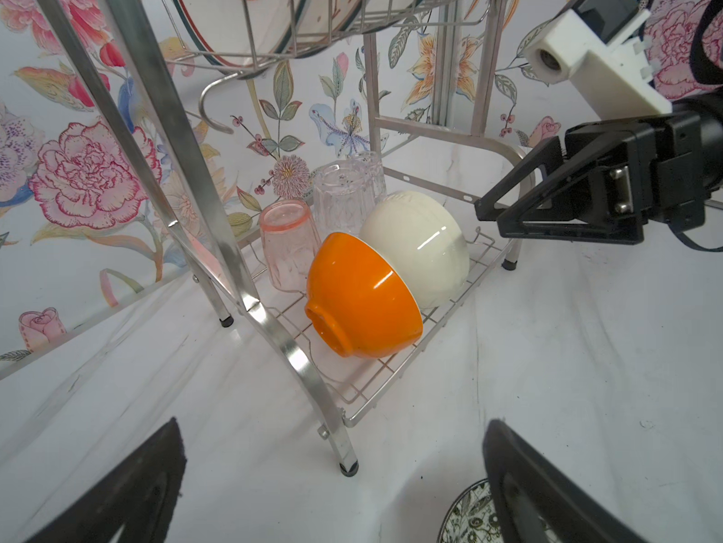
Is the dish rack at (190,159) less than 90 mm out from the lens? (Y/N) N
What distance separates the pink tumbler at (288,245) from the dish rack at (190,159)? In millimeters, please. Leave out the unit. 181
how far apart point (623,330) and point (236,86)
In millimeters, please. Leave out the unit. 599
Estimate the camera's range to the pink tumbler at (288,245). In millimeters, please. Leave out the unit. 320
distance camera point (191,287)
In millimeters, please. Leave out the unit. 448
How big is the depth gap between point (236,86) and point (107,353)? In millimeters, please. Leave out the unit. 104
Of the two, point (44,492) and point (673,199), which is closest to the camera? point (673,199)
